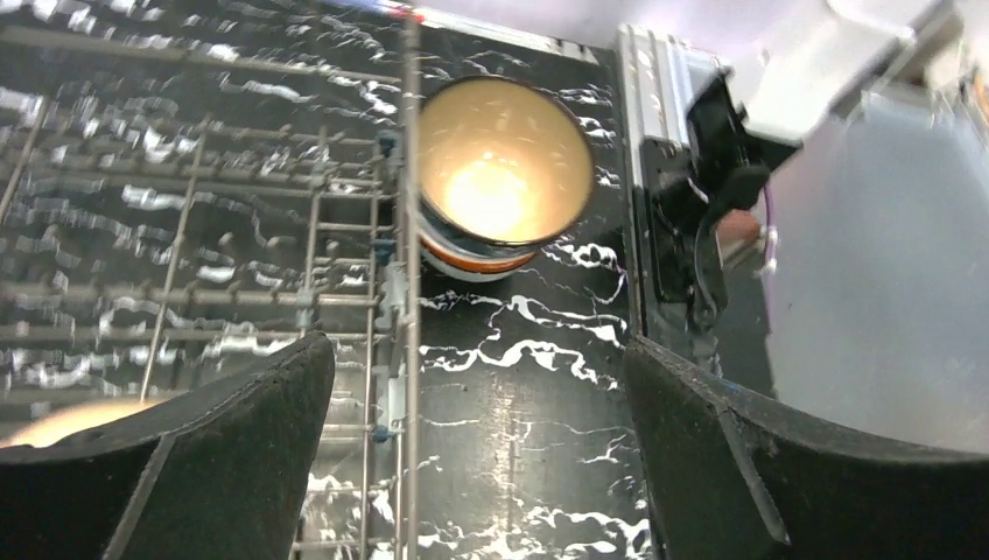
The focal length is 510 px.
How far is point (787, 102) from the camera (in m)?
0.35
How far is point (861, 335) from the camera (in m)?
0.49
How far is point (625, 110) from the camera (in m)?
0.58
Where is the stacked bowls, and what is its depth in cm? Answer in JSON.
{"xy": [504, 175], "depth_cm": 34.8}
